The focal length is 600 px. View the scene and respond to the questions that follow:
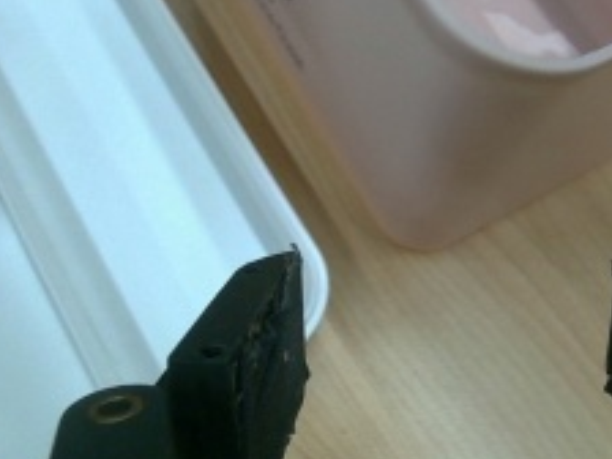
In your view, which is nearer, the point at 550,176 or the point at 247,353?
the point at 247,353

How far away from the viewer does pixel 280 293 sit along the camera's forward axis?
0.089 metres

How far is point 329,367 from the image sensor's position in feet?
0.716

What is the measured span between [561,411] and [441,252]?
0.077 m

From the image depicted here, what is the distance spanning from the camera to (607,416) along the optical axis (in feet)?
0.690

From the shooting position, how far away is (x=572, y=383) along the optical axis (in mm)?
215

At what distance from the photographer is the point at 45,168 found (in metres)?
0.247

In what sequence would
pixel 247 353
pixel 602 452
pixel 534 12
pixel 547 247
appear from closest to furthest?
pixel 247 353
pixel 602 452
pixel 547 247
pixel 534 12

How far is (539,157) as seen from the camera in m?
0.178

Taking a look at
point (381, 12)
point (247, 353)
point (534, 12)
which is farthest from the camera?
point (534, 12)

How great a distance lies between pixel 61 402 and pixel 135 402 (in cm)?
16.3

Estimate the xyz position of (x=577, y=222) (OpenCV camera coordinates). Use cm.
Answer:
(11.6, -0.3, 24.0)

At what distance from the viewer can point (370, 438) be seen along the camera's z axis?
209 mm

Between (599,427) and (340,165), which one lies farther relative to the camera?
(340,165)

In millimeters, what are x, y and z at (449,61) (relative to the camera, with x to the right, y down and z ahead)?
(33, -39, 135)

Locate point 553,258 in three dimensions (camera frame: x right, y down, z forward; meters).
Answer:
(0.103, 0.012, 0.234)

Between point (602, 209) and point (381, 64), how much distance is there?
0.135m

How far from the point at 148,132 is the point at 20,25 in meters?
0.072

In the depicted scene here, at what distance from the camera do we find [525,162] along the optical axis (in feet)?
0.583

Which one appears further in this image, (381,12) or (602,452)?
(602,452)

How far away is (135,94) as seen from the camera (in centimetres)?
25.9

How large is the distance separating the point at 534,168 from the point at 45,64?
199 millimetres

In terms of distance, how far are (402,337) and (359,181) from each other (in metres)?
0.063
